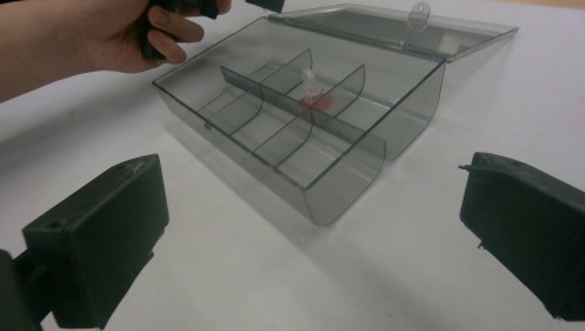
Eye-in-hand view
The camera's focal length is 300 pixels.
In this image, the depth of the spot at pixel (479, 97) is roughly 21.4 cm.
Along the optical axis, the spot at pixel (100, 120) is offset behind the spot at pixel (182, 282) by 14.5 cm.
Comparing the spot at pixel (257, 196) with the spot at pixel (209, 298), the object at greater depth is the spot at pixel (257, 196).
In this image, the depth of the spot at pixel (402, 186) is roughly 17.8 cm.
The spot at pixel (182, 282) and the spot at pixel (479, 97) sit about 23.2 cm from each other.
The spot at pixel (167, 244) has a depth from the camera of 18.8 cm.
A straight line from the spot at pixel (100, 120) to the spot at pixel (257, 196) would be 22.4 cm long.
